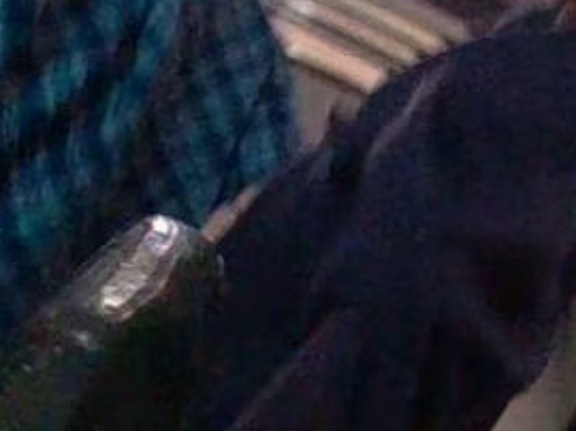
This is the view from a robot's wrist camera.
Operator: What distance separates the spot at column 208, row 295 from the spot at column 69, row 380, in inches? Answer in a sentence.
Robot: Measured point to point, the spot at column 208, row 295 and the spot at column 69, row 380 are 1.2 in apart.
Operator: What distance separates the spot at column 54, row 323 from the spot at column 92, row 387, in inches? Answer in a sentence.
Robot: Measured point to point, the spot at column 54, row 323 and the spot at column 92, row 387 are 0.4 in apart.
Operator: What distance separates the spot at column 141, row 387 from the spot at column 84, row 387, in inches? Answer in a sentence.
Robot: Measured point to point, the spot at column 141, row 387 and the spot at column 84, row 387 are 0.4 in apart.
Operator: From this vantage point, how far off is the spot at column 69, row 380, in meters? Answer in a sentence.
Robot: The camera sees the spot at column 69, row 380 at a depth of 0.072 m.
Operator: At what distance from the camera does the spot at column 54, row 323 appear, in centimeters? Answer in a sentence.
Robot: The spot at column 54, row 323 lies at roughly 7.9 cm from the camera.
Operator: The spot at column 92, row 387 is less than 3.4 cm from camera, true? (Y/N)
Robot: N
